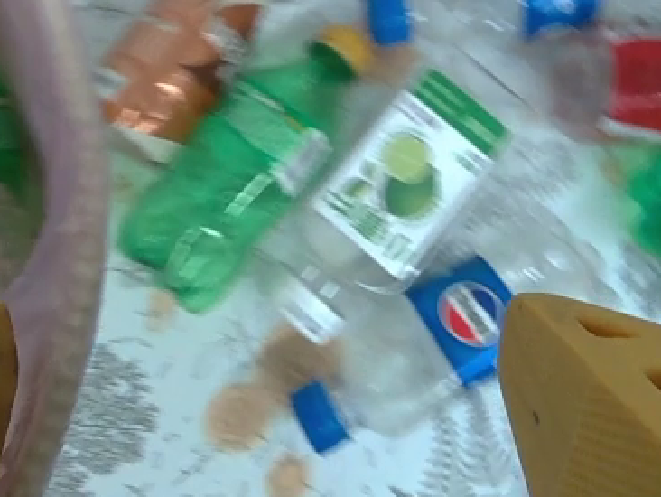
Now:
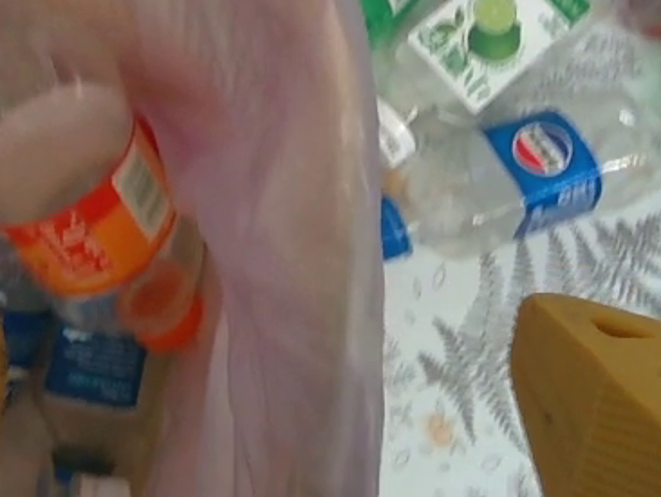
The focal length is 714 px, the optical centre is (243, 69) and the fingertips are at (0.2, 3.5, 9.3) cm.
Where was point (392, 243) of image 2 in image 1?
[330, 433]
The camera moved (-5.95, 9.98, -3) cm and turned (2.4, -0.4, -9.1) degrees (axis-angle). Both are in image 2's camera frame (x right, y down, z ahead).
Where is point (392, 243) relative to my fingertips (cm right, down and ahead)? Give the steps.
In image 1: (330, 433)
Lens distortion: small
Without the rotation = (330, 433) rotated by (-2.4, 0.4, 9.1) degrees = (275, 482)
Parallax in y = 482 − 243 = 239 px
Pixels from centre = 482 − 69 = 413 px
Depth = (focal length × move down − pixels from centre × move ahead) ÷ parallax = (714 × 9.98 − 413 × (-3)) ÷ 239 = (7125.72 − (-1239)) ÷ 239 = 8364.72 ÷ 239 = 35.0 cm
Right of the camera = (x − centre x) × depth ÷ focal length = (392 − 243) × 35.0 ÷ 714 = 7.3 cm
Down from the camera = (y − centre y) × depth ÷ focal length = (243 − 69) × 35.0 ÷ 714 = 8.5 cm
From the fingertips = (right, down, depth) − fingertips = (7.3, 8.5, 35.0) − (0.2, 3.5, 9.3) = (7.1, 5.0, 25.7) cm
If I closed now, would that point be between the fingertips? no
